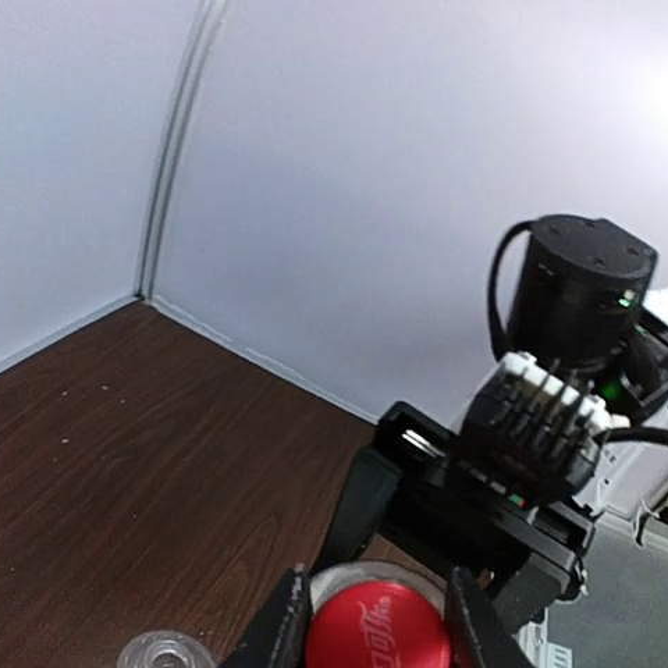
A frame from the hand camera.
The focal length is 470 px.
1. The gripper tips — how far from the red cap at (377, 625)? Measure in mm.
12 mm
